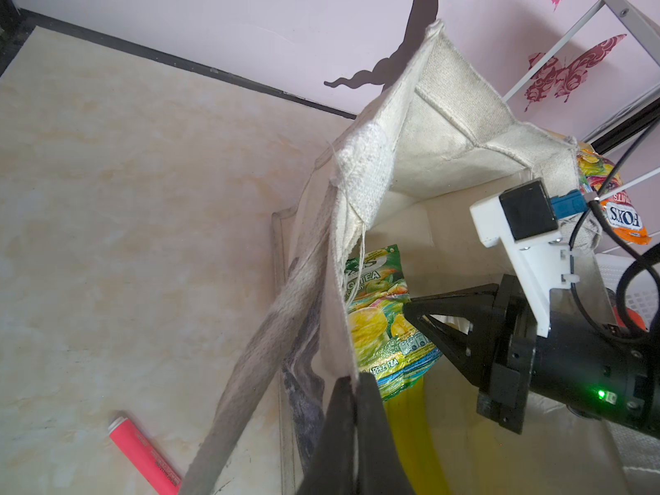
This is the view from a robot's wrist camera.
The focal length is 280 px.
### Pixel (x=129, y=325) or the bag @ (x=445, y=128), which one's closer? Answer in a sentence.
Looking at the bag @ (x=445, y=128) and pixel (x=129, y=325), the camera sits closer to the bag @ (x=445, y=128).

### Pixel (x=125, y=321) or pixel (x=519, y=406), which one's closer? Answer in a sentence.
Looking at pixel (x=519, y=406) and pixel (x=125, y=321), the camera sits closer to pixel (x=519, y=406).

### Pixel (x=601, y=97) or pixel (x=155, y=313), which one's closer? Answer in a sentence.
Looking at pixel (x=155, y=313) and pixel (x=601, y=97), the camera sits closer to pixel (x=155, y=313).

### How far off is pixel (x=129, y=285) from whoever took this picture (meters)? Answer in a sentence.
The picture puts pixel (x=129, y=285) at a depth of 0.320m.

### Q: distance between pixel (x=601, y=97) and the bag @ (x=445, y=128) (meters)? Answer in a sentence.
The distance from pixel (x=601, y=97) to the bag @ (x=445, y=128) is 0.738m.

